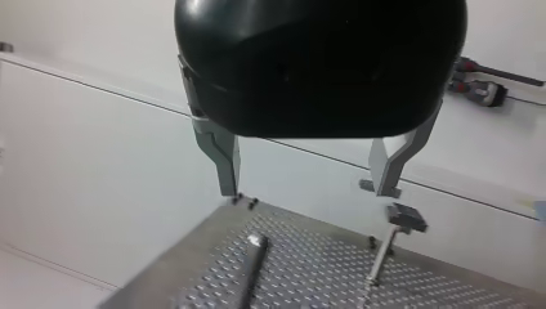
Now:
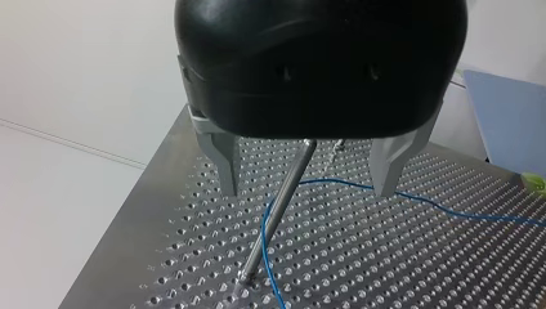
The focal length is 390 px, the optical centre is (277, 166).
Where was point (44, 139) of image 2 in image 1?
[87, 283]
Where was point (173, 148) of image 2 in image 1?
[157, 277]
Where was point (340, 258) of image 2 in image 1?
out of view
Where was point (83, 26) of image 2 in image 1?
[136, 172]
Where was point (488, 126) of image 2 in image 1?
out of view
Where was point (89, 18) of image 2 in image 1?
[142, 164]
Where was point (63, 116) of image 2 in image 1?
[109, 259]
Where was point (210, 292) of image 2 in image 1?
out of view
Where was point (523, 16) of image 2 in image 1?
out of view
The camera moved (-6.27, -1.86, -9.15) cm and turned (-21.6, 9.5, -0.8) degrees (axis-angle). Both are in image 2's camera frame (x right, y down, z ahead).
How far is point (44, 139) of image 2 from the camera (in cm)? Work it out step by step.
Match in image 1: (87, 283)
Lens distortion: small
With the camera's turn undone = (87, 283) rotated by (21.6, -9.5, 0.8) degrees = (8, 133)
Shift in x = 8 - 44 = -36 px
Pixels from centre = 8 - 277 = -269 px
Depth = (focal length × move right - pixels from centre × move ahead) / shift = (390 × (-6.27) - (-269) × (-9.15)) / (-36) = (-2445.3 - 2461.35) / (-36) = -4906.65 / (-36) = 136.3 cm
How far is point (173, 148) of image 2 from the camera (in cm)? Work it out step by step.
Match in image 1: (157, 277)
Lens distortion: small
With the camera's turn undone = (157, 277) rotated by (21.6, -9.5, 0.8) degrees = (86, 127)
Shift in x = 86 - 173 = -87 px
Pixels from centre = 86 - 277 = -191 px
Depth = (focal length × move right - pixels from centre × move ahead) / shift = (390 × (-6.27) - (-191) × (-9.15)) / (-87) = (-2445.3 - 1747.65) / (-87) = -4192.95 / (-87) = 48.2 cm
